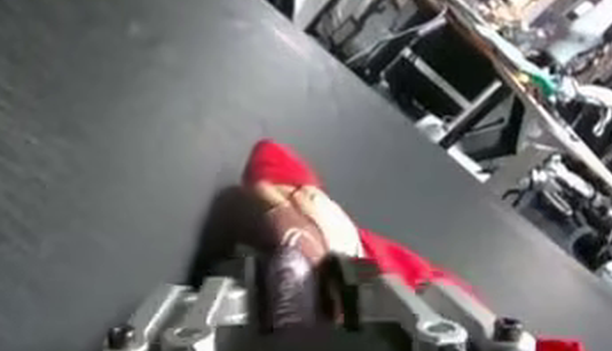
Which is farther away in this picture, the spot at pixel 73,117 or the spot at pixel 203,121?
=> spot at pixel 203,121
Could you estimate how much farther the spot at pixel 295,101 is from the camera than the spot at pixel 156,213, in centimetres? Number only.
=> 18.8
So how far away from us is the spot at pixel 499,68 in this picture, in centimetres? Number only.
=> 188.1
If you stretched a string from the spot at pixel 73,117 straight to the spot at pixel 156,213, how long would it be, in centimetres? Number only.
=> 5.3
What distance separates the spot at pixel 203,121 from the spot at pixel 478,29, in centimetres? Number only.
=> 189.9
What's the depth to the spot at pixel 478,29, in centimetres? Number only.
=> 203.1
